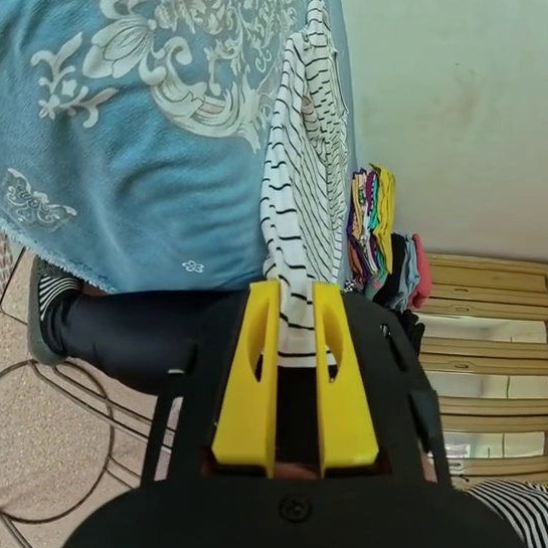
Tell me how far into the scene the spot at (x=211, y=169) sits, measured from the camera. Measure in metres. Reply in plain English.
About 0.26 m.
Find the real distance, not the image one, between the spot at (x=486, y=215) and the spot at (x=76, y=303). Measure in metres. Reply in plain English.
The distance is about 2.58 m.
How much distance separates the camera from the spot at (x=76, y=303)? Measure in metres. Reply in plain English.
The spot at (x=76, y=303) sits about 0.50 m away.
